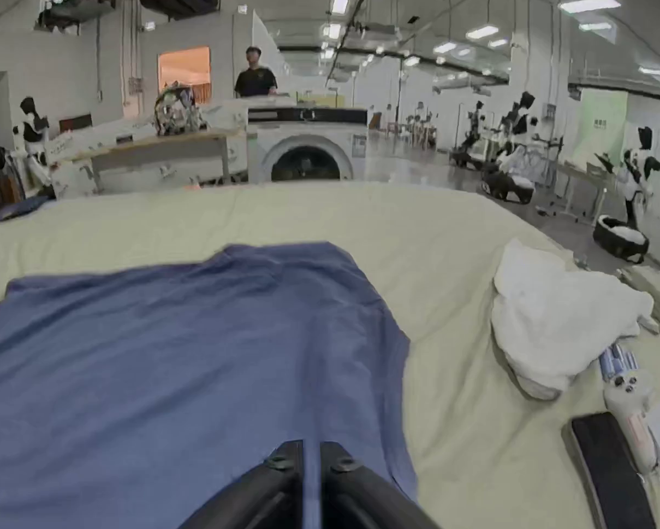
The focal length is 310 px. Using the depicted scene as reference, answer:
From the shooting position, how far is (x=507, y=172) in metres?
3.696

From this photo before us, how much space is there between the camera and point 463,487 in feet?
0.616

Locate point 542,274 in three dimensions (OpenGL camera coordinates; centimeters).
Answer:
(38.0, -0.5, -47.6)

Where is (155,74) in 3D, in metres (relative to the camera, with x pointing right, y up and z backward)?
(-3.412, 4.021, -4.981)

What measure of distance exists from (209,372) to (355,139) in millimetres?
1390

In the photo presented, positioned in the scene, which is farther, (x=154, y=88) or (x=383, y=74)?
(x=383, y=74)

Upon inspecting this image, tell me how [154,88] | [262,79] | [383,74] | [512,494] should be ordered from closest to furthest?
[512,494], [262,79], [154,88], [383,74]

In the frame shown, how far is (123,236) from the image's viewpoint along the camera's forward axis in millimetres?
573

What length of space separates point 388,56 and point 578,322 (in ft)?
25.696

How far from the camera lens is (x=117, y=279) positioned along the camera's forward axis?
1.341 ft

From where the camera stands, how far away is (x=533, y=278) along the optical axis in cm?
45.8

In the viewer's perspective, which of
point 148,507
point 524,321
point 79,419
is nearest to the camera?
point 148,507

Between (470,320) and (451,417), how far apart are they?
160 millimetres

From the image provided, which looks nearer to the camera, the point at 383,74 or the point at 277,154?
the point at 277,154

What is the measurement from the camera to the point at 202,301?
14.70 inches

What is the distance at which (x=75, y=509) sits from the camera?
0.427 ft

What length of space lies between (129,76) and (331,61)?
4434 mm

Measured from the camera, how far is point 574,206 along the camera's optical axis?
12.913 feet

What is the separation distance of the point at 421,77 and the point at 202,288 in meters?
7.876

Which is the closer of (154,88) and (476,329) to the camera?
(476,329)

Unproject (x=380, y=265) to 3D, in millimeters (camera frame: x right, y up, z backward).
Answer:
(80, -1, -492)

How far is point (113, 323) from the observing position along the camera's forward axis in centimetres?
33.2

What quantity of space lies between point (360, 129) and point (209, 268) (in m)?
1.243
